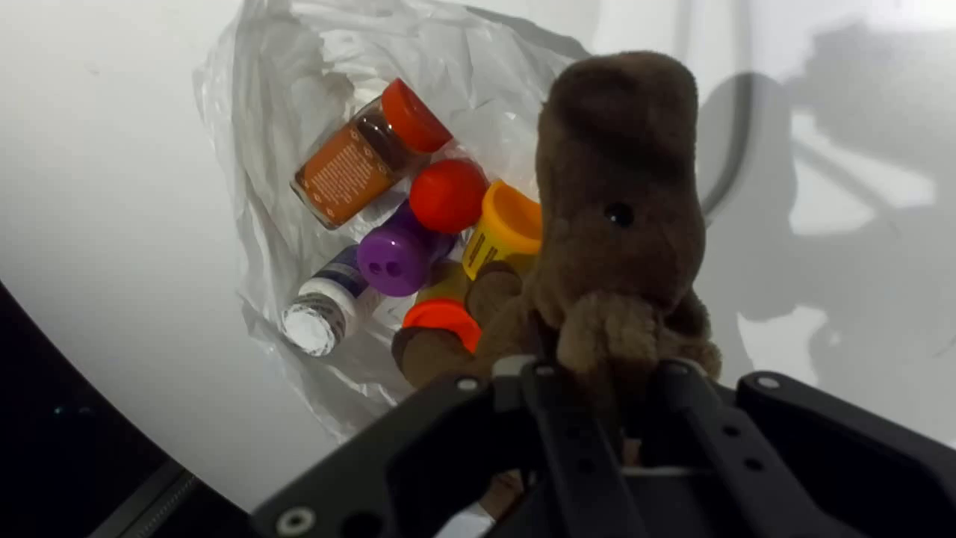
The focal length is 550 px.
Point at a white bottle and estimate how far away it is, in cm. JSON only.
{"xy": [337, 303], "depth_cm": 34.3}
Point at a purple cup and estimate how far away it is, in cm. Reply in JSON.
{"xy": [399, 249], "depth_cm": 31.6}
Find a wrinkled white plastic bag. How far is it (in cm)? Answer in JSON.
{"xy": [307, 57], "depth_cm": 30.2}
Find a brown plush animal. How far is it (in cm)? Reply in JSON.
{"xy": [606, 288], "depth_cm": 13.4}
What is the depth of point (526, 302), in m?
0.16
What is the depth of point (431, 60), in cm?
28.2
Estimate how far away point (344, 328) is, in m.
0.34
